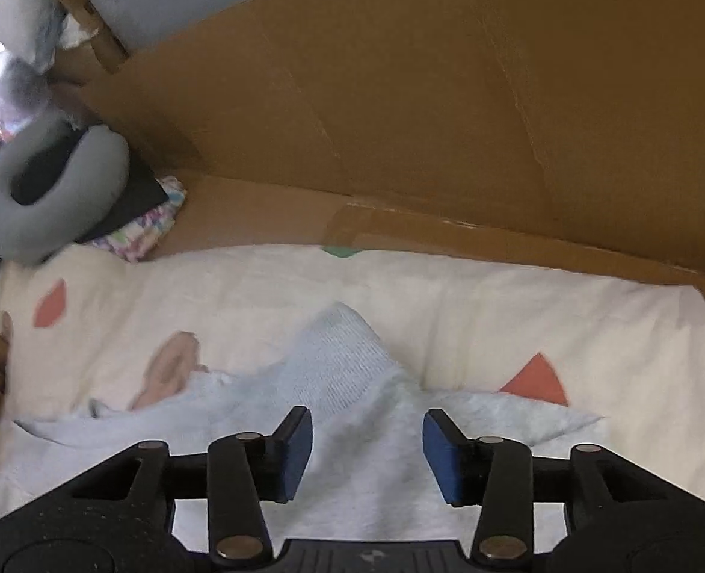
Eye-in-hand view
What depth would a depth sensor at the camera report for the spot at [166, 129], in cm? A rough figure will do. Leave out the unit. 57
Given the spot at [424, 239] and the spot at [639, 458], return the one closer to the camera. spot at [639, 458]
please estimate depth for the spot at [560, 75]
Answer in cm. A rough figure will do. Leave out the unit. 18
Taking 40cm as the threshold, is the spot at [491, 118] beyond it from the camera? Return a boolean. False
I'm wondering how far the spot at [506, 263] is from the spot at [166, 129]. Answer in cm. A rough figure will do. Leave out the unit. 51
